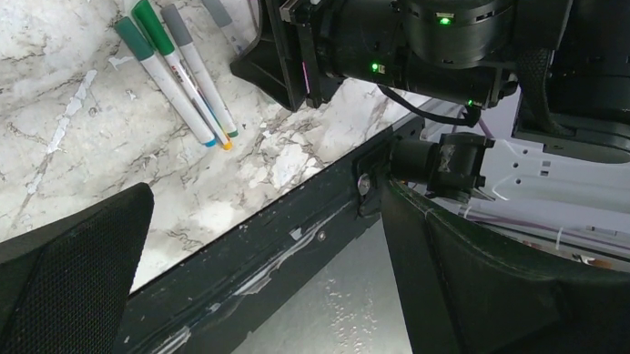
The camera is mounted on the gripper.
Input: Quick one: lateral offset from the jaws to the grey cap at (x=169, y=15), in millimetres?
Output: 78 millimetres left
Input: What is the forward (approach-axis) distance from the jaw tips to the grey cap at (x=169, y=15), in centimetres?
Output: roughly 18.2 centimetres
